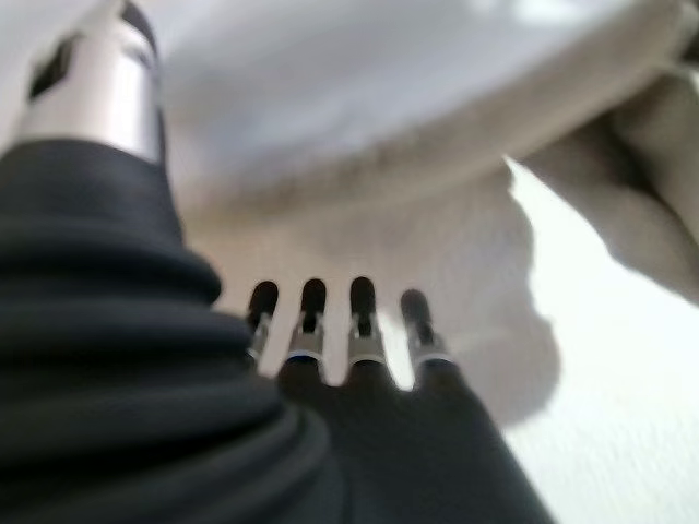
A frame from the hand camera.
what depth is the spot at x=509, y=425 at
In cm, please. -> roughly 25.1 centimetres
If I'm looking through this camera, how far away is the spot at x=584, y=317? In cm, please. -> roughly 24.5 centimetres
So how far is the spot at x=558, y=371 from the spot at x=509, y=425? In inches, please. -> roughly 2.2 inches
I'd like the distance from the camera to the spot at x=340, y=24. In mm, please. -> roughly 147 millimetres
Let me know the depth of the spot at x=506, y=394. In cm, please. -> roughly 24.7 centimetres
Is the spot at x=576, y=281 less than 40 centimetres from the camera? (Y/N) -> Y
